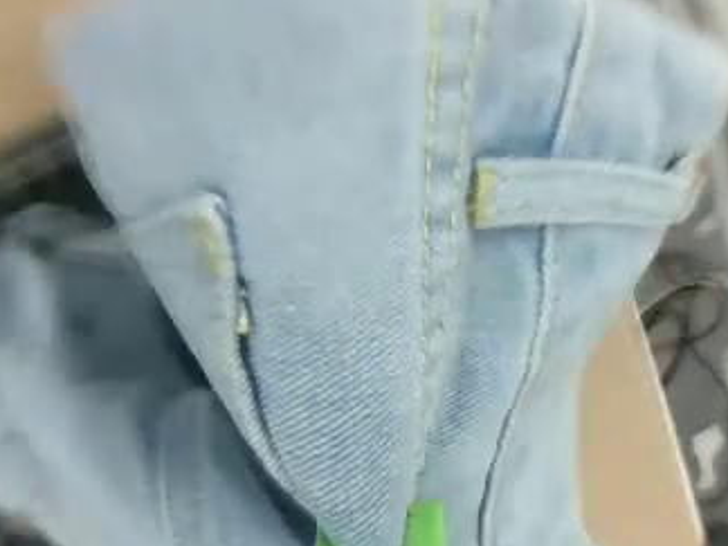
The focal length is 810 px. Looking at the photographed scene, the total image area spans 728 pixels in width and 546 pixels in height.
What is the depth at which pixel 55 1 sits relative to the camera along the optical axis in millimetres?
392

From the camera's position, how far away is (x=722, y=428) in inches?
68.20

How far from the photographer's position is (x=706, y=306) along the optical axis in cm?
168.0

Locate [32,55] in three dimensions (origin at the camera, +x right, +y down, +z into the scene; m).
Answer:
(-0.171, -0.114, 0.390)

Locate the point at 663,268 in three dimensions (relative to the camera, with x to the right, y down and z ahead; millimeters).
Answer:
(624, -17, 1633)

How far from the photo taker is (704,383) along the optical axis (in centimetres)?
170.3

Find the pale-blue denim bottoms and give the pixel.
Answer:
[405, 228]

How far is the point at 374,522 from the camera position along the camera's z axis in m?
0.121

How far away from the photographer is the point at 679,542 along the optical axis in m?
0.551

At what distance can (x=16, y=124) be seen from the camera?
0.389 m

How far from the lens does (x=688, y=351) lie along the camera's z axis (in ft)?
5.503
